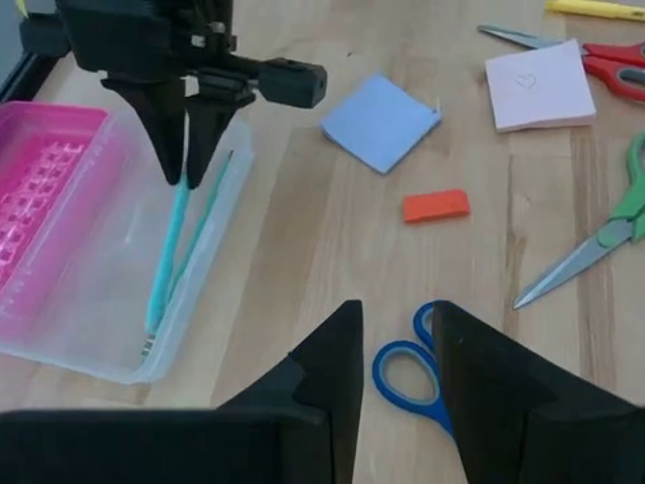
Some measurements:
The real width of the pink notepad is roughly 8 cm.
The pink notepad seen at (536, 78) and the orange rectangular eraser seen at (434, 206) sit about 15 cm from each other.
